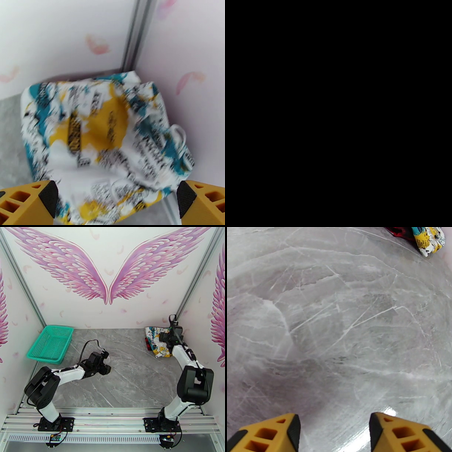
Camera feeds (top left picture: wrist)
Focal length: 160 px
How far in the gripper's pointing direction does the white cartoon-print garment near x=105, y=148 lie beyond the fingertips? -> Still 11.1 centimeters.
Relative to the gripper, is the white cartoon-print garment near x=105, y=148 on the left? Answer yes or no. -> yes
